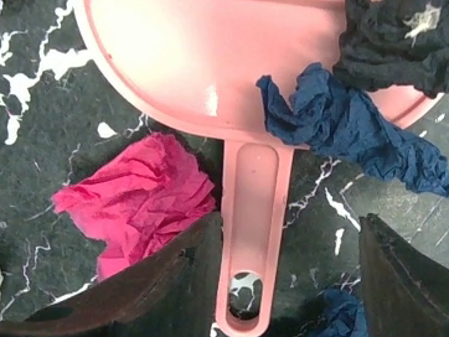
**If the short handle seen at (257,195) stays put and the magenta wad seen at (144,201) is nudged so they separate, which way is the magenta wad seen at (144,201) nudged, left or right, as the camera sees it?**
left

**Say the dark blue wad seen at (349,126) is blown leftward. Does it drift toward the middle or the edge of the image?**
the middle

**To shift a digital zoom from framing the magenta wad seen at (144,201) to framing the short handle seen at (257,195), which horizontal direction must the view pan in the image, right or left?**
right

